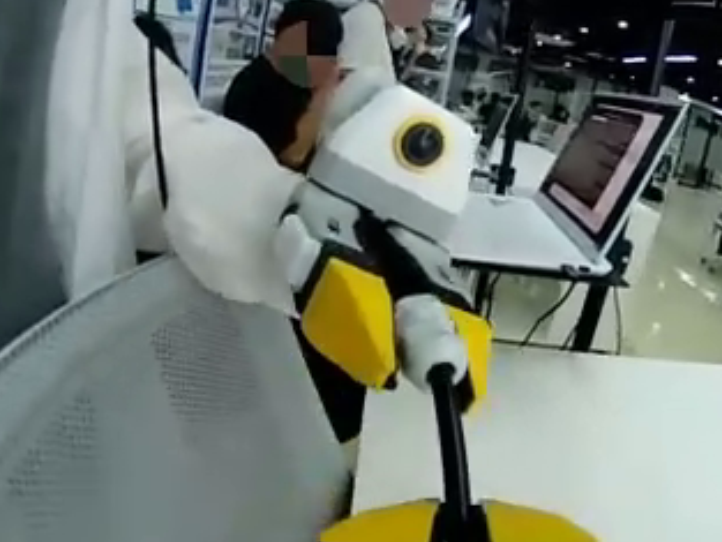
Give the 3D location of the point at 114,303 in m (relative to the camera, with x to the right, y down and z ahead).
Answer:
(-0.134, 0.016, 0.238)

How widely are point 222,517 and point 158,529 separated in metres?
0.056

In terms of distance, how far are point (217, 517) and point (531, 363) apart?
0.491 m

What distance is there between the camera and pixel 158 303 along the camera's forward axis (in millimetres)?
270

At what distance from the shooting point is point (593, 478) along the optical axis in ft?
1.385

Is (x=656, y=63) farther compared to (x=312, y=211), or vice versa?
(x=656, y=63)

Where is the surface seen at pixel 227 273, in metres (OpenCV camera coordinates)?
(-0.084, 0.001, 0.295)

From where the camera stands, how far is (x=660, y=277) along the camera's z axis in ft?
10.954

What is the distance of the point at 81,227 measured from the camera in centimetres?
25.6

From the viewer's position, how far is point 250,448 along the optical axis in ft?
1.038

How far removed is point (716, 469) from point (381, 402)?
40.7 cm

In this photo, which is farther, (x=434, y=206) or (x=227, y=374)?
(x=227, y=374)

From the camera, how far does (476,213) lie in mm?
763

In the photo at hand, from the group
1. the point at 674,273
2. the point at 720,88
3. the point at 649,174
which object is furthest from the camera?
the point at 720,88

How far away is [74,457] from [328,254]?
0.157 metres

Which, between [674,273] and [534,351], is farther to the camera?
[674,273]

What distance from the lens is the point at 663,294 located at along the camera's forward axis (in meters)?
3.031

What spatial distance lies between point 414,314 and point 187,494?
19.2 centimetres

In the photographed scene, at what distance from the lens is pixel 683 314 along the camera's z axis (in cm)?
271.3

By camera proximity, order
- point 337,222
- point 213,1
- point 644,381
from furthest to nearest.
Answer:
point 213,1 → point 644,381 → point 337,222

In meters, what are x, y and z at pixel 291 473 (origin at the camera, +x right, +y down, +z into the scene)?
(-0.059, 0.155, 0.352)

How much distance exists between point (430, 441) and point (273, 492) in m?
0.205

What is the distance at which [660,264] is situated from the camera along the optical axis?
3665 millimetres
